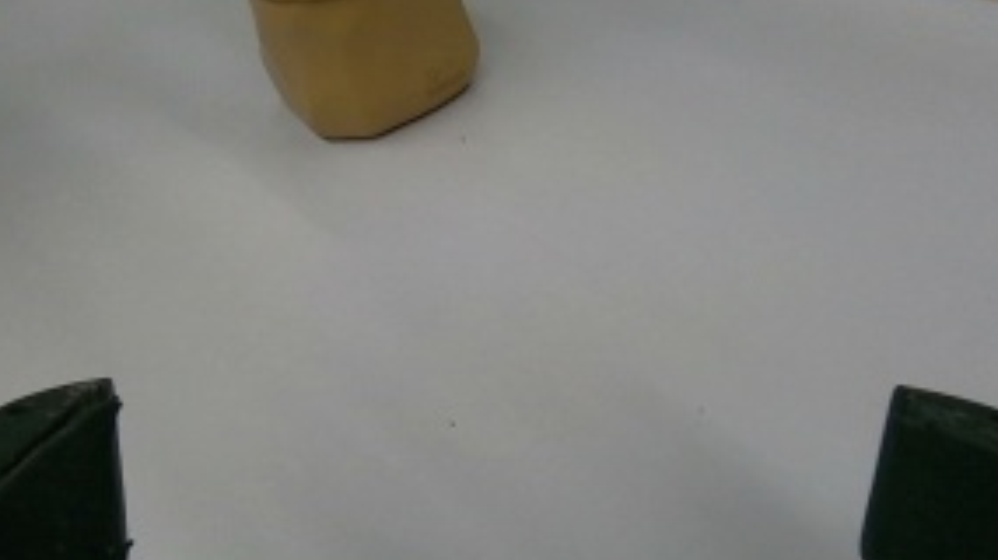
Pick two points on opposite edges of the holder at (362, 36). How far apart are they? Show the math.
True span ≈ 8.0 cm
Edges: (257, 33), (474, 33)
Apparent span = 474 - 257 = 217 px
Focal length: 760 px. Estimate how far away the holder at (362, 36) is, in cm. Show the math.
Distance = focal length * true span / apparent span = 760 * 8.0 / 217 = 28.0 cm
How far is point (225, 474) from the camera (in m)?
0.21
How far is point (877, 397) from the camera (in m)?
0.19
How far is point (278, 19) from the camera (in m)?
0.26
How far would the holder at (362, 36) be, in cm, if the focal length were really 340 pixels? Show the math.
Distance = focal length * true span / apparent span = 340 * 8.0 / 217 = 12.5 cm
